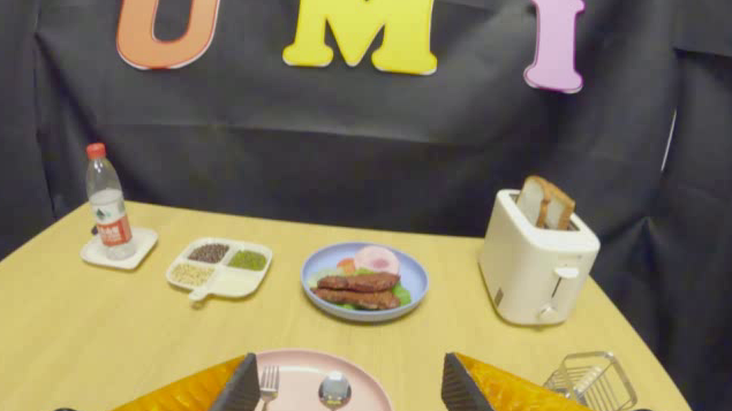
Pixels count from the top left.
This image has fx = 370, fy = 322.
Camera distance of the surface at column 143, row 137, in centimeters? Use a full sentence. The camera is separated from the surface at column 143, row 137 by 79.4 cm.
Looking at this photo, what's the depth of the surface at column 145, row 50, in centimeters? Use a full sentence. The depth of the surface at column 145, row 50 is 70.5 cm.
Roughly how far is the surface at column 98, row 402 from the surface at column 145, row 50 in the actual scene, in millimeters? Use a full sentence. The Euclidean distance from the surface at column 98, row 402 to the surface at column 145, row 50 measures 845 mm.
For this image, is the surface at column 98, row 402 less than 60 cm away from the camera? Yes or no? yes
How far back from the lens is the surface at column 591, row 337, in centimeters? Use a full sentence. In this image, the depth of the surface at column 591, row 337 is roughly 47.0 cm.
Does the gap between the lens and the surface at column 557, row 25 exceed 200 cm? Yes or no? no
